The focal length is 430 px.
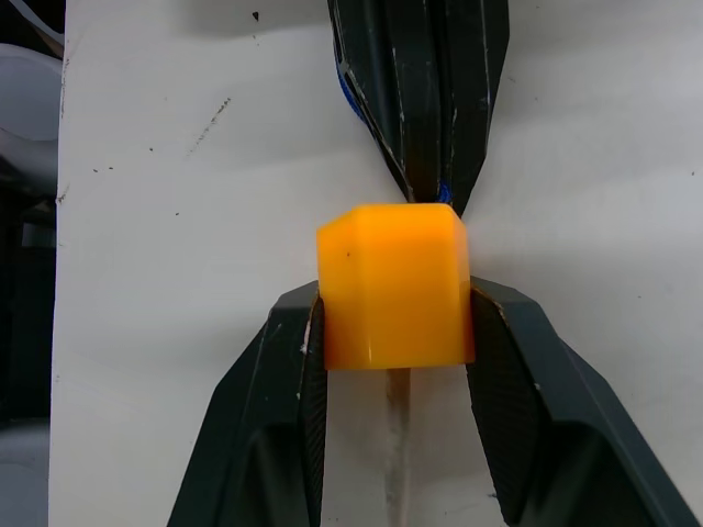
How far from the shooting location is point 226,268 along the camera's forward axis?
106 millimetres

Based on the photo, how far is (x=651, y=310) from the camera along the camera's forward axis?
3.86 inches

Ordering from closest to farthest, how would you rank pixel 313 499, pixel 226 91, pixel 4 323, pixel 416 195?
1. pixel 313 499
2. pixel 416 195
3. pixel 226 91
4. pixel 4 323

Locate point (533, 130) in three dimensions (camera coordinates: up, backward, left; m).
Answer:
(0.033, -0.109, -0.047)

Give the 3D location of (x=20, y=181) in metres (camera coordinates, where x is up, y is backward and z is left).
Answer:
(0.051, -0.275, 0.215)

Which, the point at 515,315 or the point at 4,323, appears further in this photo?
the point at 4,323

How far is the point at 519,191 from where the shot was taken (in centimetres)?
10.6

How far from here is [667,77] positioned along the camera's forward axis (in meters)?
0.112

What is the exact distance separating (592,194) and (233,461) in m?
0.099

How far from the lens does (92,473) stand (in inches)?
3.86

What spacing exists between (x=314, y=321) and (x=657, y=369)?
7.8 centimetres

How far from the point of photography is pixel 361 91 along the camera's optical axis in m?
0.085

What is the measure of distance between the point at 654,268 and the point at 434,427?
2.52 inches

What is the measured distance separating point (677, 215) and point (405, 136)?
7.2 centimetres

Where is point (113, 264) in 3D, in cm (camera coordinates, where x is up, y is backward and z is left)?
(-0.1, -10.8, 6.0)

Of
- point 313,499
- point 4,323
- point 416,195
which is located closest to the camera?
point 313,499

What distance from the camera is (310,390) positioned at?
0.223 ft

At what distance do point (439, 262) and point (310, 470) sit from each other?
0.135 ft

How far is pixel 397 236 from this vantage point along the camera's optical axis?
0.079 m

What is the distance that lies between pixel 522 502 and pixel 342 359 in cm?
3.7

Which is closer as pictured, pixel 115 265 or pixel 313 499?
pixel 313 499

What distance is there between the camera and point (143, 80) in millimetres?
120

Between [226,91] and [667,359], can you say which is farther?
[226,91]
